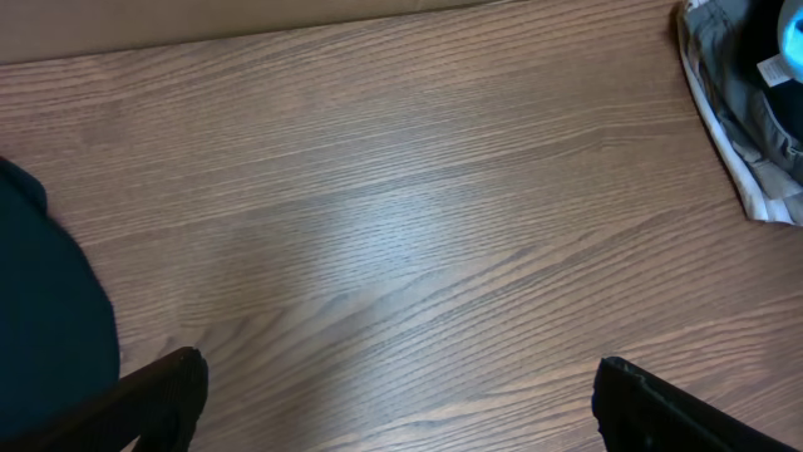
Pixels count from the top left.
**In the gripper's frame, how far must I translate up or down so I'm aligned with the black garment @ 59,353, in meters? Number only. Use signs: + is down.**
0.155

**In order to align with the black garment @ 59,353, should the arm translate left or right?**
left

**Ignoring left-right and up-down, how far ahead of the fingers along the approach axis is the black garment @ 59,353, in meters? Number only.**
0.167

